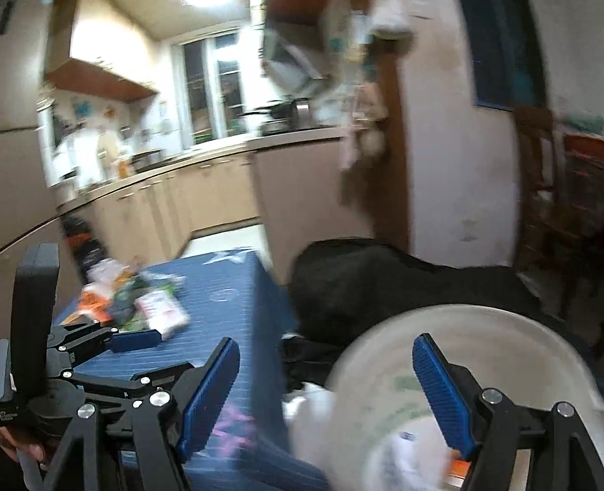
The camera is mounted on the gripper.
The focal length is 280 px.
[request] What depth would a depth sensor at the camera report for the point at column 179, row 138?
[reply] approximately 2.74 meters
[request] Estimate depth: the point at column 188, row 192.
[reply] approximately 2.59 meters
[request] distance the point at column 156, row 257 and the point at column 179, row 138
[reply] approximately 1.64 meters
[request] From where this photo was taken, how far away is the point at column 156, row 257?
[reply] approximately 1.76 meters
[request] Tell me the distance between the camera and the point at column 517, row 338.
[reply] approximately 0.21 meters
